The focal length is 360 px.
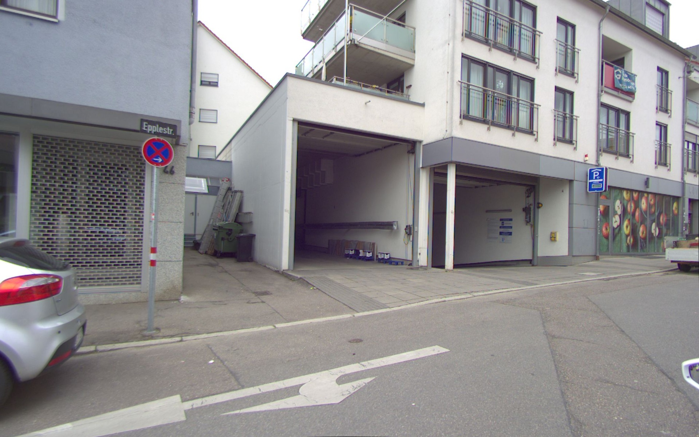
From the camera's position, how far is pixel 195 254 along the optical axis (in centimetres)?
1507

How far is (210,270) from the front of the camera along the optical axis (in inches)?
421

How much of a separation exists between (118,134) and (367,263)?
877 centimetres

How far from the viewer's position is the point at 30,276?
298 centimetres

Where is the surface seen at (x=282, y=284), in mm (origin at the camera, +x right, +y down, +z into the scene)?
(-1730, 1508, 8929)

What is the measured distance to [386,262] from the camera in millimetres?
14010

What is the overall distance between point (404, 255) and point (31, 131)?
11.3 m

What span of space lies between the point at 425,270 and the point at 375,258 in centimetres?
439

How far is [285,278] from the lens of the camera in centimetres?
991

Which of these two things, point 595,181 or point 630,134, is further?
point 630,134

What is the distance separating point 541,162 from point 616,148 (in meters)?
6.04

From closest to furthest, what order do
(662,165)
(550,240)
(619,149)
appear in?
(550,240) < (619,149) < (662,165)

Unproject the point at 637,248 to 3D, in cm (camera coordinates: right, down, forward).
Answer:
(1459, 133, 1832)

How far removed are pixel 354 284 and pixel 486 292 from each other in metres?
3.10

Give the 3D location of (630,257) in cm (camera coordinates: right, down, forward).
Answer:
(1240, 154, 1598)

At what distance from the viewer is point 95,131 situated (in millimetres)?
6344

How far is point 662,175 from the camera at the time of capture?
19.3m

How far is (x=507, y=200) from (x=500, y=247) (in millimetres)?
2341

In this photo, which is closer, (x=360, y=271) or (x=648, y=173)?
(x=360, y=271)

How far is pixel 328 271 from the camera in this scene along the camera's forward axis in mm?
10280

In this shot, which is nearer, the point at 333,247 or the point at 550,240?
the point at 550,240

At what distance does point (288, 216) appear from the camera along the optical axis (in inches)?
439

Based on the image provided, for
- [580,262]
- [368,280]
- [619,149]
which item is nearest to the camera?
[368,280]
